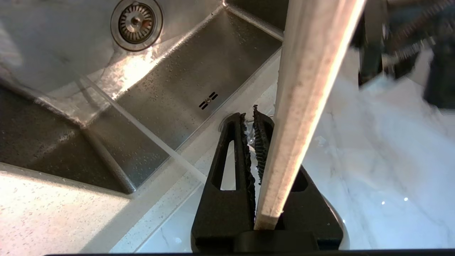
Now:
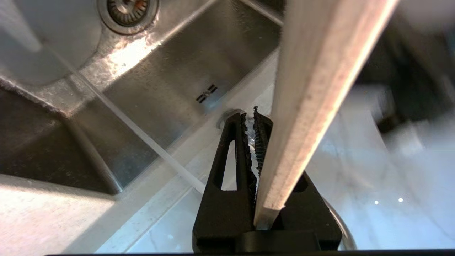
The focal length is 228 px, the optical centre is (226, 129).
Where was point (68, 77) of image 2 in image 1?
[85, 90]
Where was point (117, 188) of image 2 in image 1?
[131, 188]
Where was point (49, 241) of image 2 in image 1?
[76, 234]
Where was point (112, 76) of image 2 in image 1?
[123, 88]
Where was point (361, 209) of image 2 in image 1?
[355, 202]
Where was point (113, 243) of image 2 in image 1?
[128, 239]
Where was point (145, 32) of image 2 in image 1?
[151, 47]
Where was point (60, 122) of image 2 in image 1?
[78, 131]
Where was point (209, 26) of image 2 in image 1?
[209, 40]
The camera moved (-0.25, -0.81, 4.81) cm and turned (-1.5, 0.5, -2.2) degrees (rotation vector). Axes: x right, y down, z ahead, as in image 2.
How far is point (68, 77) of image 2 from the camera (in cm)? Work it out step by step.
In image 1: (85, 90)
Lens distortion: small
Without the rotation = (85, 90) rotated by (1.5, -0.5, 2.2) degrees = (83, 78)
Disparity in x = 83 − 68 = 15 px
Pixels from centre = 83 − 226 = -143 px
Depth = (focal length × move right − pixels from centre × move ahead) ÷ disparity = (228 × (-0.25) − (-143) × 4.81) ÷ 15 = (-57 − (-687.83)) ÷ 15 = 630.83 ÷ 15 = 42.1 cm
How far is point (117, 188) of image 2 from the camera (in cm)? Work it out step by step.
In image 1: (131, 188)
Lens distortion: small
Without the rotation = (131, 188) rotated by (1.5, -0.5, 2.2) degrees = (127, 178)
Disparity in x = 127 − 117 = 10 px
Pixels from centre = 127 − 226 = -99 px
Depth = (focal length × move right − pixels from centre × move ahead) ÷ disparity = (228 × (-0.25) − (-99) × 4.81) ÷ 10 = (-57 − (-476.19)) ÷ 10 = 419.19 ÷ 10 = 41.9 cm
